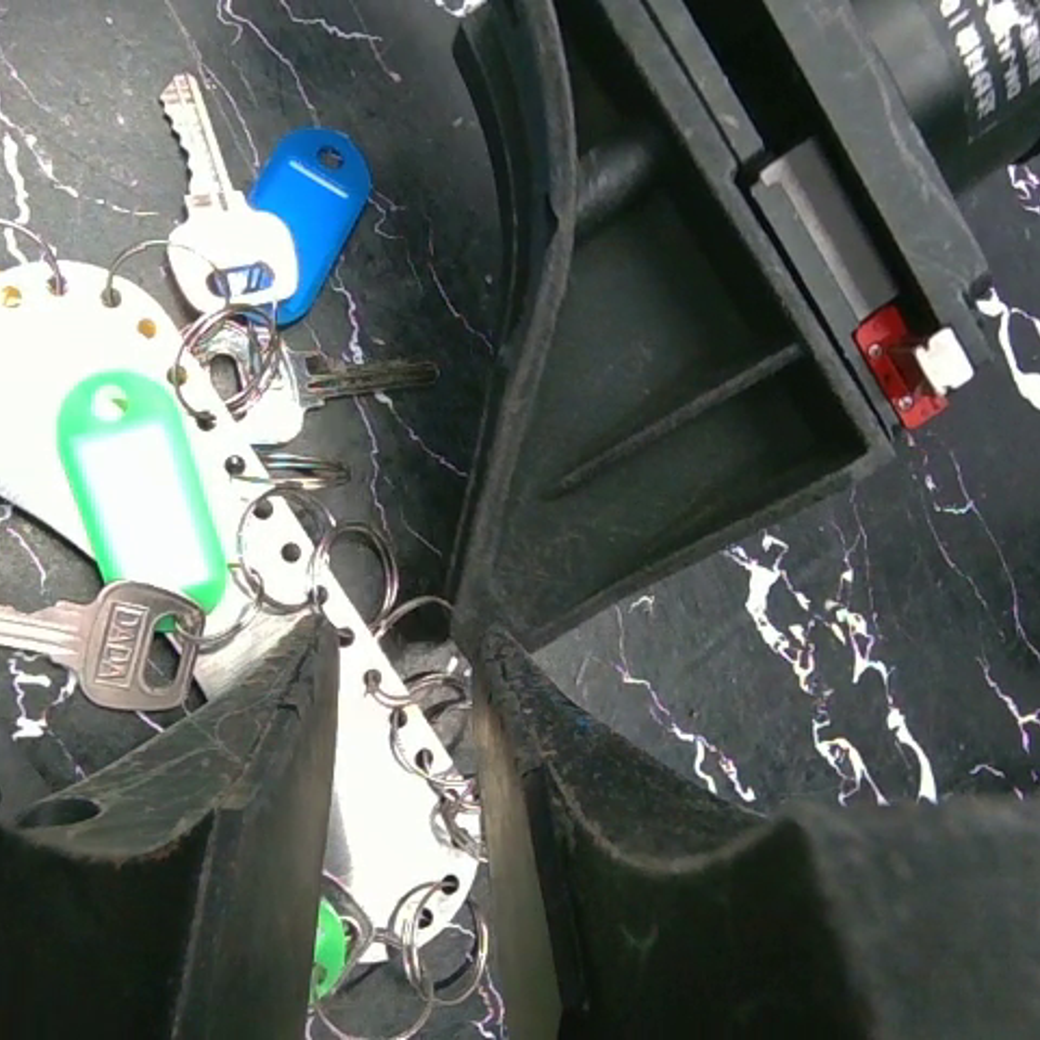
<question>How much is the width of the green-tagged key near [124, 445]?</question>
<answer>2.2 cm</answer>
<question>What distance is the green-tagged key near [124, 445] from the camera at?
A) 17.0 cm
B) 34.6 cm</question>
<answer>A) 17.0 cm</answer>
<question>Next: overall length of the green-tagged key near [124, 445].
A) 5.9 cm
B) 4.1 cm</question>
<answer>B) 4.1 cm</answer>
<question>Which object has the greater depth, the plain silver key near [98, 638] or the blue-tagged key near [315, 174]?
A) the plain silver key
B) the blue-tagged key</question>
<answer>B) the blue-tagged key</answer>
